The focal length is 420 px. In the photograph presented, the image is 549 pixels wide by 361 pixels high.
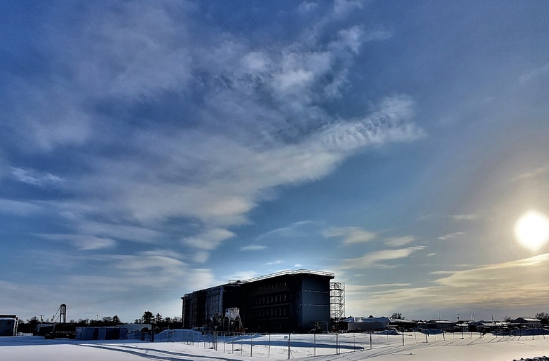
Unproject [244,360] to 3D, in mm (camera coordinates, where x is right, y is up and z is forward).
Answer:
(-2481, -14551, 33427)

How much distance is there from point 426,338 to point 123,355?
143 feet

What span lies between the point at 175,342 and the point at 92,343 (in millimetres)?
14917

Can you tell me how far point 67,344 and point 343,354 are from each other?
53.7 meters

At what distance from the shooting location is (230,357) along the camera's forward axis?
36400 mm

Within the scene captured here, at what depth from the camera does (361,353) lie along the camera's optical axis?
129 feet

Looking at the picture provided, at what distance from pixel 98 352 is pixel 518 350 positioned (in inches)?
1827

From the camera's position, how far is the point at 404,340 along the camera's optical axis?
207 ft

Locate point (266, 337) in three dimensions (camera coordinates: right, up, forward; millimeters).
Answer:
(-1427, -26699, 70589)

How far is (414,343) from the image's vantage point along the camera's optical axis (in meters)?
56.0

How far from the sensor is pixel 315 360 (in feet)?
108

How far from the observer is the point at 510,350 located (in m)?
44.5

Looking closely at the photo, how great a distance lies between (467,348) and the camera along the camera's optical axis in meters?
45.2

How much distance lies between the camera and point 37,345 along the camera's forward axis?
63.1 metres

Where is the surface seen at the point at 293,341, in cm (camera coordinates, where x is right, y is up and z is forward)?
(272, -2419, 6253)

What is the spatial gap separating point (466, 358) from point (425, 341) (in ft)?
88.9

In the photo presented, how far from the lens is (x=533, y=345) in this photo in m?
53.7
